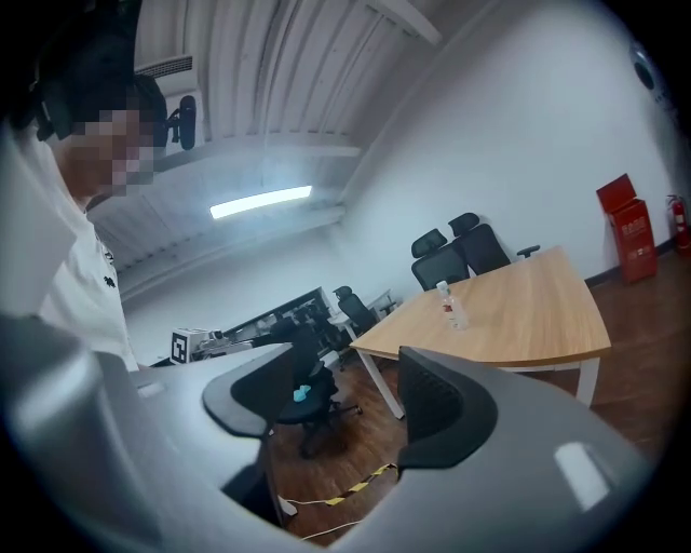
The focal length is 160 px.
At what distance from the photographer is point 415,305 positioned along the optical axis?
942mm

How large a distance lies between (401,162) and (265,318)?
2393mm

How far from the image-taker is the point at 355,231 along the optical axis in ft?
7.513

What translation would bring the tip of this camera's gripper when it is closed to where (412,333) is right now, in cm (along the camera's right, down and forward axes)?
(26.5, 17.0, 48.2)

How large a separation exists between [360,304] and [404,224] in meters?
0.957

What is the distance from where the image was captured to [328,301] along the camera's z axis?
2364mm

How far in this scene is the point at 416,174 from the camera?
1.299 m

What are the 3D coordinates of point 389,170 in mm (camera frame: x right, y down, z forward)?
(439, -1084, 1482)

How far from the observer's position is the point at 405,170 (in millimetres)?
1356

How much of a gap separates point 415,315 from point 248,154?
1.733 m

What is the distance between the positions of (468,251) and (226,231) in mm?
2570

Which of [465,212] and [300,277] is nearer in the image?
[465,212]

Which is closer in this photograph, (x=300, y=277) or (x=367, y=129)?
(x=367, y=129)

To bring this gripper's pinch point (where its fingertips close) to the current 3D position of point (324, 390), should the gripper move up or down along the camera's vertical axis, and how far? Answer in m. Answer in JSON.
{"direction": "down", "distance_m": 0.619}

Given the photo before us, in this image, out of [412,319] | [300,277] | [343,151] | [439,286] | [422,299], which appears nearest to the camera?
[439,286]

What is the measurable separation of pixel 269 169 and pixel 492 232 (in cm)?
210.1

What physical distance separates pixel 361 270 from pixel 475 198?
5.890ft

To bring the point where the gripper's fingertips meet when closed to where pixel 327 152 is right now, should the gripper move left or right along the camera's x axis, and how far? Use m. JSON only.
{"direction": "left", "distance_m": 0.176}

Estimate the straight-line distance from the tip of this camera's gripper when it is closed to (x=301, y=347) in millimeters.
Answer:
1050

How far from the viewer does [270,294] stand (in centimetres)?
209.0

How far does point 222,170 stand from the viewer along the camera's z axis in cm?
111.4

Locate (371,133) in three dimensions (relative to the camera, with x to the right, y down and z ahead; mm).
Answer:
(251, -1400, 1301)

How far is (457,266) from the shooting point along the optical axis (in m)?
1.019

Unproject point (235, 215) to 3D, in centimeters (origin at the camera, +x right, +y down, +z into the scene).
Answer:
(-135.5, -73.8, 171.8)

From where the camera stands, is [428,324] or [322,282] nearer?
[428,324]

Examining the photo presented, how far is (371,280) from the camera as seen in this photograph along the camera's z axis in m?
2.445

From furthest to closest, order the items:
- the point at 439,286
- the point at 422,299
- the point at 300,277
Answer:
1. the point at 300,277
2. the point at 422,299
3. the point at 439,286
